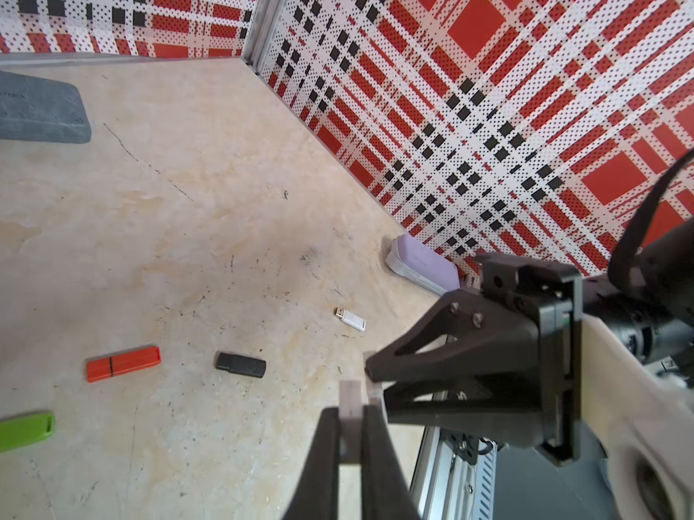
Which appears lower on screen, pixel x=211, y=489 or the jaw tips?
Pixel x=211, y=489 is lower in the picture.

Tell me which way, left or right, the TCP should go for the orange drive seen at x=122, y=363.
left

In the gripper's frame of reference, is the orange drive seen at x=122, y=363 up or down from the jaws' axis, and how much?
In the gripper's own frame, the vertical correction needed to align with the orange drive seen at x=122, y=363 is 0.119 meters down.

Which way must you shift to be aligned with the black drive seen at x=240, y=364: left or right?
My answer: left.

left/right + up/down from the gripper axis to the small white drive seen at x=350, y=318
Go 0.002 meters to the right and 0.198 meters down.

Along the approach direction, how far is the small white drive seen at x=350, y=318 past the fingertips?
0.304 meters more.

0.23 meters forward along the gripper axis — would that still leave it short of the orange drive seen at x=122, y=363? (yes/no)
No

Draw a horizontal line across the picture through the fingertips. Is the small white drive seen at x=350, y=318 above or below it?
In the picture, the small white drive seen at x=350, y=318 is above the fingertips.

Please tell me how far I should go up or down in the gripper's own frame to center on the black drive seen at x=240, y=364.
The up/down offset of the black drive seen at x=240, y=364 from the tool axis, in the end effector's frame, is 0.164 meters down.

